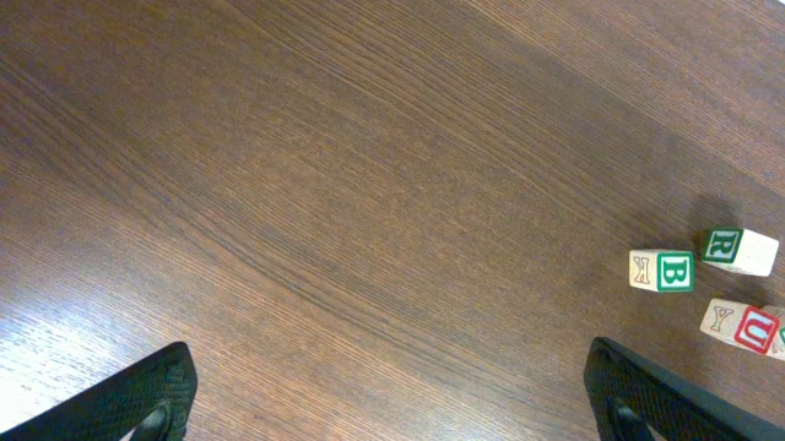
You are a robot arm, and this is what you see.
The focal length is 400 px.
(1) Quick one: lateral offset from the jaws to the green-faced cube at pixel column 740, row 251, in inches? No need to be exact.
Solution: Approximately 10 inches to the right.
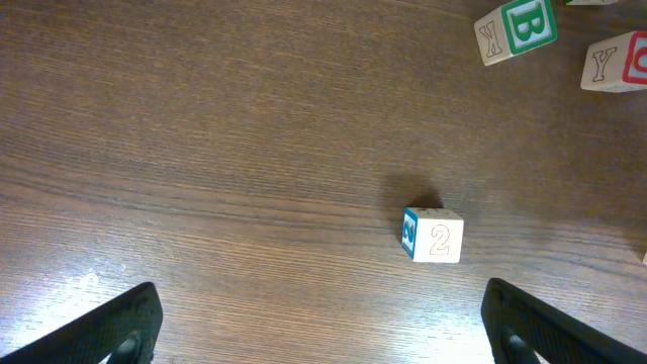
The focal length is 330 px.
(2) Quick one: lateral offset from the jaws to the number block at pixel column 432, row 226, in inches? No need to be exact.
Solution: Approximately 3 inches to the right.
